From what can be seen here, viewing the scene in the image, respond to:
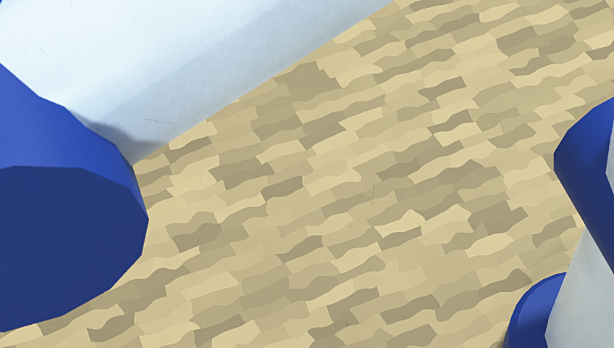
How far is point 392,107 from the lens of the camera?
0.811m

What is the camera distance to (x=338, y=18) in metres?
0.298

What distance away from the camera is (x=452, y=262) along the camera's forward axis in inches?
28.95

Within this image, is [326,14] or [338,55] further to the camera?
[338,55]

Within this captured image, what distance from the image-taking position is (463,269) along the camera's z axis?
28.84 inches

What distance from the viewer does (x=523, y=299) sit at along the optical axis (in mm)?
682

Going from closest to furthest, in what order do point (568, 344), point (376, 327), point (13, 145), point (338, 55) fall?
point (13, 145)
point (568, 344)
point (376, 327)
point (338, 55)

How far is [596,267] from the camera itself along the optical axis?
0.569 m

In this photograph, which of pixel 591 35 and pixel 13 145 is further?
pixel 591 35

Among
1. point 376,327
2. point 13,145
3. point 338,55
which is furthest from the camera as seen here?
point 338,55

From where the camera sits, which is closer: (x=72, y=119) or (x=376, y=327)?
(x=72, y=119)

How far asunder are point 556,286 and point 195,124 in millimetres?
425

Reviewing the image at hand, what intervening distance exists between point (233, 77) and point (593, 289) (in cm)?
34.1

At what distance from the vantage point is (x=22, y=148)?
10.81 inches

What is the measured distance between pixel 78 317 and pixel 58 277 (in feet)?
1.333

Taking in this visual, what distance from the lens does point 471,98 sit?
817 millimetres

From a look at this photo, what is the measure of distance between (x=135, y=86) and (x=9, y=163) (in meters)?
0.040

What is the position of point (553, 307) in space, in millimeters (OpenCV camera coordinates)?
(145, 78, 658)

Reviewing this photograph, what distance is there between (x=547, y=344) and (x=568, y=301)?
5.7 cm

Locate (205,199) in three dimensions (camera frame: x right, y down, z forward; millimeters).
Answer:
(-69, 18, 762)

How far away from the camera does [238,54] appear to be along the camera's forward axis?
293mm

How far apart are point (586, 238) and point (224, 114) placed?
12.51 inches

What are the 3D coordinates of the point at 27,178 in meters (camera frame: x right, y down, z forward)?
(-0.069, 0.001, 0.275)
